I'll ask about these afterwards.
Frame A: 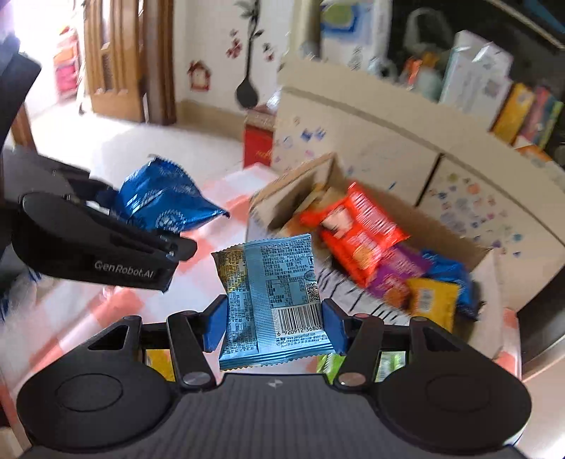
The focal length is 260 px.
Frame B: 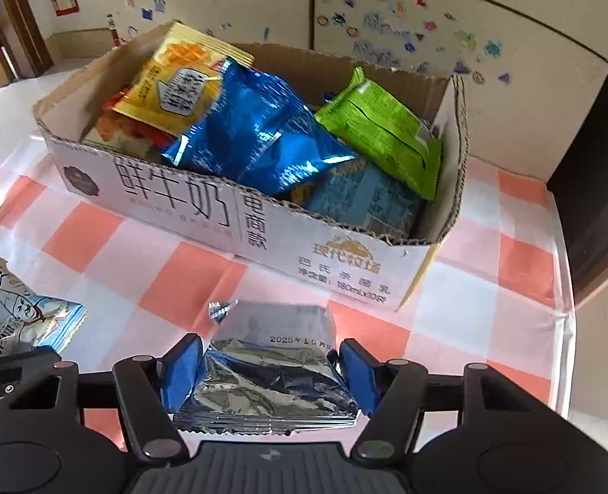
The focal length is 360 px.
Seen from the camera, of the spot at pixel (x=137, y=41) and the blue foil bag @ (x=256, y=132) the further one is the spot at pixel (x=137, y=41).
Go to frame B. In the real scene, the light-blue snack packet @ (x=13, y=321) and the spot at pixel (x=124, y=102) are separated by 15.7 centimeters, point to point.
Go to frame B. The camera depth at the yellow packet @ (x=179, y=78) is 21.2 centimeters.
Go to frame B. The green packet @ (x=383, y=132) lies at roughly 21.1 centimeters from the camera.
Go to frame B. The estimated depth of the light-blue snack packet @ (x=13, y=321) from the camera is 14.2 centimeters.
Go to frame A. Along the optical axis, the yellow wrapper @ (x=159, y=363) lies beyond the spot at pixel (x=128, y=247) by 7.7 centimeters.
